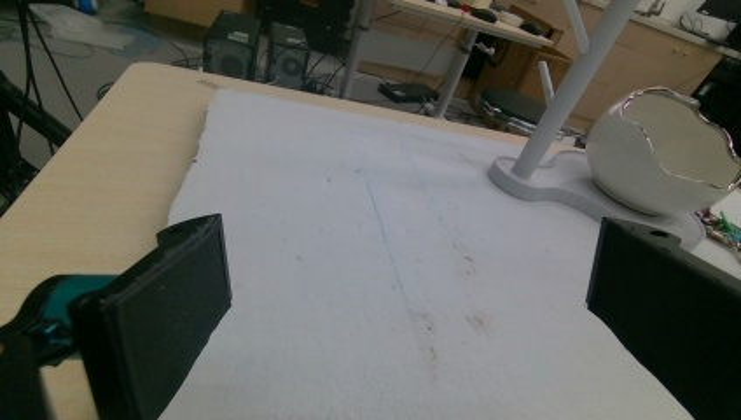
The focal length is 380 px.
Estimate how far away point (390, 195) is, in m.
0.310
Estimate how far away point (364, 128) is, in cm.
39.4
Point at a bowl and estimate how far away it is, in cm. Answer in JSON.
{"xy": [680, 144], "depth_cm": 41.2}
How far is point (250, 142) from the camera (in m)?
0.312
